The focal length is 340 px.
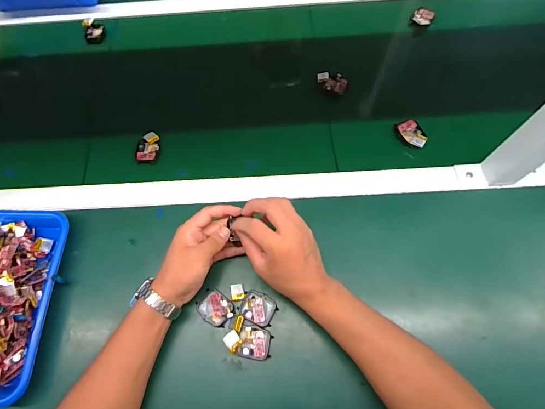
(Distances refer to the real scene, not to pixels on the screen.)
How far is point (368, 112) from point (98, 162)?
29.37 inches

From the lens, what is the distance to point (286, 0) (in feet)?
2.44

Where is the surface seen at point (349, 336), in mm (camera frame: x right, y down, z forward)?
(86, 149, 385)

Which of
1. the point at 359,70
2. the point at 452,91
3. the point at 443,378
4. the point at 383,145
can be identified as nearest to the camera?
the point at 443,378

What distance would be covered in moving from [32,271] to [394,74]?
876mm

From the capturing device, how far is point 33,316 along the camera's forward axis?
1.381 feet

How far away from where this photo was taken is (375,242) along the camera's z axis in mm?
493

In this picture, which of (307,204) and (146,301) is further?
(307,204)

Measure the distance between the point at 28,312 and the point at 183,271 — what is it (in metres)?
0.22

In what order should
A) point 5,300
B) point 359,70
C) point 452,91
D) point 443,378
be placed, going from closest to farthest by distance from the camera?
point 443,378, point 5,300, point 452,91, point 359,70

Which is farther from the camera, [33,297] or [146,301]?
[33,297]

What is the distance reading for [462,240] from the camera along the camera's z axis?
485mm

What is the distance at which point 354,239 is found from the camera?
19.66 inches

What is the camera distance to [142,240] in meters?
0.48

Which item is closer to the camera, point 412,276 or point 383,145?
point 412,276

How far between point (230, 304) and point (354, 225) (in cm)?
21.3

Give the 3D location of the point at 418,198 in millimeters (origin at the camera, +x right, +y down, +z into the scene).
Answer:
(212, -9, 506)

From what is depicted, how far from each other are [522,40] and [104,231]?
76.8cm

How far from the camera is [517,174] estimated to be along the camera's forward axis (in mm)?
487

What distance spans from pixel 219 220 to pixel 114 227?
16.7 centimetres

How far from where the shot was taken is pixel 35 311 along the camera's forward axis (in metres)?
0.42

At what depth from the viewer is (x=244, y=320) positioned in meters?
0.43

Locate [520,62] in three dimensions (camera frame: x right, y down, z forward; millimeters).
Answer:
(446, -257, 636)
